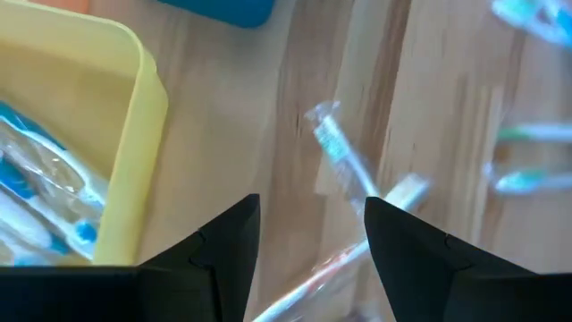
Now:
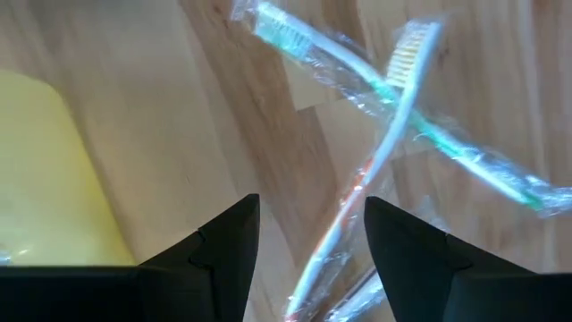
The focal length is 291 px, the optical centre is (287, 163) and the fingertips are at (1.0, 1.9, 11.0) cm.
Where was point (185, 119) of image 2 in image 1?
[238, 160]
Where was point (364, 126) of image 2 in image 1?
[355, 226]
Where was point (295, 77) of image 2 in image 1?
[324, 171]
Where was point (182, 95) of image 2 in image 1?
[245, 144]
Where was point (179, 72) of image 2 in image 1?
[252, 129]
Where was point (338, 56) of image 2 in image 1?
[358, 172]
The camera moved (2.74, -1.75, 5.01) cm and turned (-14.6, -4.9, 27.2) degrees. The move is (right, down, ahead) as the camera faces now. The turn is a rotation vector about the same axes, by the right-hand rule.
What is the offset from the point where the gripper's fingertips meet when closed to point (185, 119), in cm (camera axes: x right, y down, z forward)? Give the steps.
Same point in image 1: (238, 160)
Lens distortion: small
With the camera's turn undone = (238, 160) rotated by (14.6, 4.9, -27.2) degrees = (248, 105)
Disparity in x = 248 − 185 = 63 px
Pixels from centre = 248 − 287 = -39 px
Depth = (focal length × move right − pixels from centre × move ahead) ÷ disparity = (291 × 2.74 − (-39) × 5.01) ÷ 63 = (797.34 − (-195.39)) ÷ 63 = 992.73 ÷ 63 = 15.8 cm
Right of the camera = (x − centre x) × depth ÷ focal length = (185 − 287) × 15.8 ÷ 291 = -5.5 cm
Down from the camera = (y − centre y) × depth ÷ focal length = (119 − 163) × 15.8 ÷ 291 = -2.4 cm
Offset = (right, down, depth) − fingertips = (-5.5, -2.4, 15.8) − (1.0, 1.9, 11.0) = (-6.5, -4.3, 4.8) cm
Would the fingertips close on that exact spot? no
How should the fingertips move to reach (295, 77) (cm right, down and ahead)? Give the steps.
Same point in image 1: (324, 171)
Lens distortion: small
With the camera's turn undone = (324, 171) rotated by (14.6, 4.9, -27.2) degrees = (332, 73)
Disparity in x = 332 − 295 = 37 px
Pixels from centre = 332 − 287 = 45 px
Depth = (focal length × move right − pixels from centre × move ahead) ÷ disparity = (291 × 2.74 − 45 × 5.01) ÷ 37 = (797.34 − 225.45) ÷ 37 = 571.89 ÷ 37 = 15.5 cm
Right of the camera = (x − centre x) × depth ÷ focal length = (295 − 287) × 15.5 ÷ 291 = 0.4 cm
Down from the camera = (y − centre y) × depth ÷ focal length = (77 − 163) × 15.5 ÷ 291 = -4.6 cm
Offset = (right, down, depth) − fingertips = (0.4, -4.6, 15.5) − (1.0, 1.9, 11.0) = (-0.6, -6.5, 4.5) cm
Would the fingertips close on that exact spot? no
